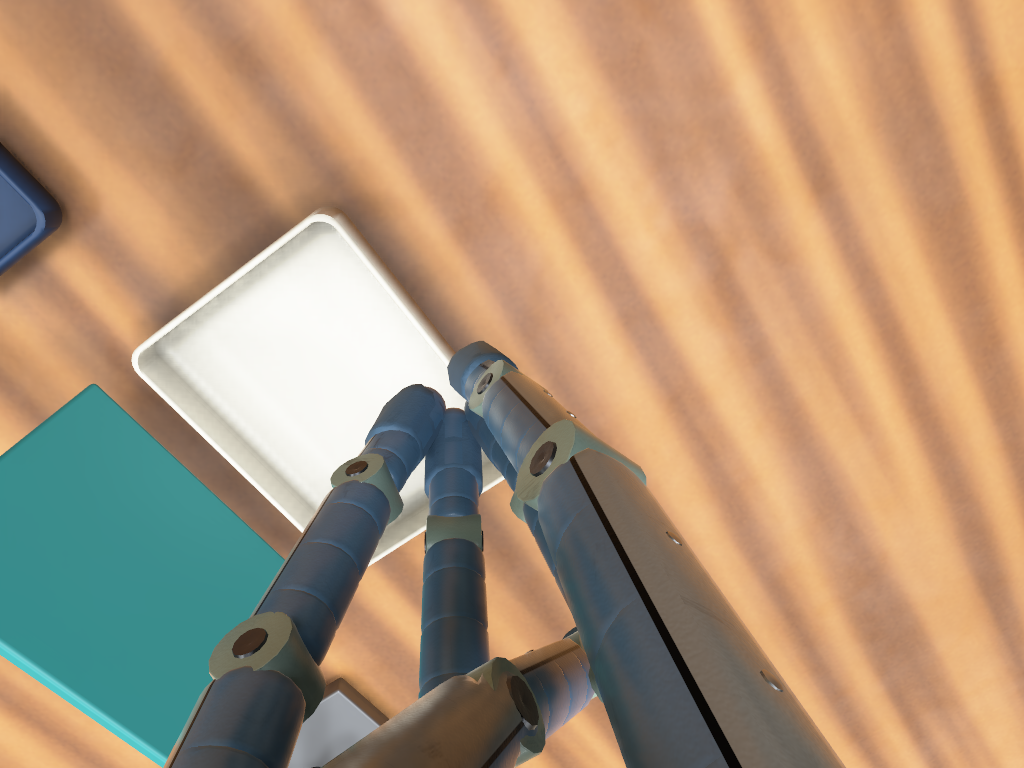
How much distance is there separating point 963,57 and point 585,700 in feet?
1.136

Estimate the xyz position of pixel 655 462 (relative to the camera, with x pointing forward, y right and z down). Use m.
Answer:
(0.390, 0.083, 0.045)

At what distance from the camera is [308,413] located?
35.6 centimetres

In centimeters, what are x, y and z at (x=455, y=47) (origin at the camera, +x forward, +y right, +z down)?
(29.7, -2.5, -14.7)

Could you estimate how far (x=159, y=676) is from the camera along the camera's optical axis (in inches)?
10.55

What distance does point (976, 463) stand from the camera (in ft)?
1.344

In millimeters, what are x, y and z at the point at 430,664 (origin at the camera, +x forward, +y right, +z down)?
(129, -16, 53)

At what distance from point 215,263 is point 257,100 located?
7.8 centimetres

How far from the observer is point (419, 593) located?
16.24 inches

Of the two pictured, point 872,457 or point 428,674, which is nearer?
point 428,674

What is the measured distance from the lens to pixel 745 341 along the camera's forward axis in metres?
0.364

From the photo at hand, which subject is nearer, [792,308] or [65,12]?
[65,12]

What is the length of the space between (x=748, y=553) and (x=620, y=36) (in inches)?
11.94

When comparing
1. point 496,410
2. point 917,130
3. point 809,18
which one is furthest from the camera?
point 917,130

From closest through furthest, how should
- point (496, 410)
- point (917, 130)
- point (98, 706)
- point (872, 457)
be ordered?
point (496, 410) → point (98, 706) → point (917, 130) → point (872, 457)

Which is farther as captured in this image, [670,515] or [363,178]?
[670,515]

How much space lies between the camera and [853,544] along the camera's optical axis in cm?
42.6

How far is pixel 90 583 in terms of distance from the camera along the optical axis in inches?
10.26

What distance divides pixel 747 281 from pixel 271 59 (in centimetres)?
24.9

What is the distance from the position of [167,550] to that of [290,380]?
0.325 ft

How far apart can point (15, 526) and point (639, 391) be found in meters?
0.284

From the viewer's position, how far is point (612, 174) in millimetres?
324

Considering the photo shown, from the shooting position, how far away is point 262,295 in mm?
330
